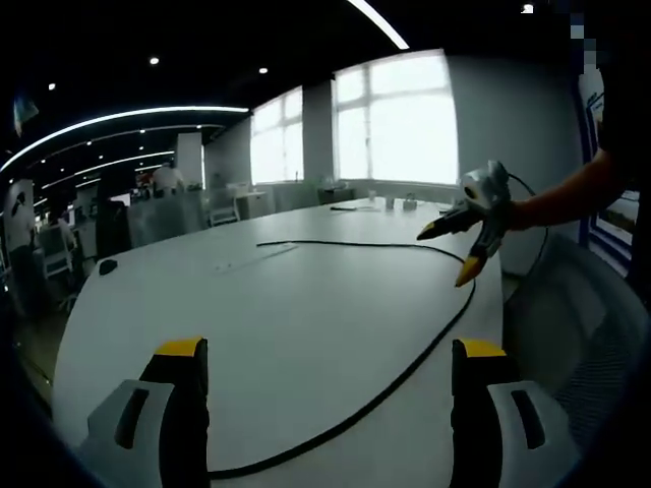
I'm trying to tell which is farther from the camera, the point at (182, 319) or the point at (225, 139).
The point at (225, 139) lies farther out.
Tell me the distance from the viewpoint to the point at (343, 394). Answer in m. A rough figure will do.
0.2 m, roughly.
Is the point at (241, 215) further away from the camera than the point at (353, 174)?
yes
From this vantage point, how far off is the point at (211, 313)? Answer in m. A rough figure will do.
It's 0.3 m away.
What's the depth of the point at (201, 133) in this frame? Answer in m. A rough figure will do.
Approximately 5.0 m.
